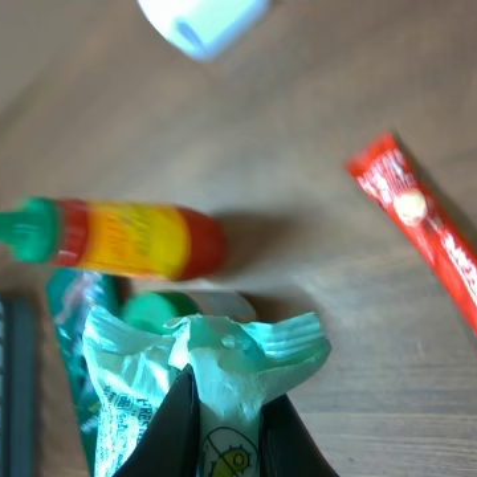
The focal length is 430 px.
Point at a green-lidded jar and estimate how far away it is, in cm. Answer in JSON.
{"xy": [153, 309], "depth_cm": 27.9}
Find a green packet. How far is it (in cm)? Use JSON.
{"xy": [80, 290], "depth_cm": 45.4}
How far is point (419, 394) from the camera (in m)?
0.245
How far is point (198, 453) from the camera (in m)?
0.075
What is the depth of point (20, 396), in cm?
54.1
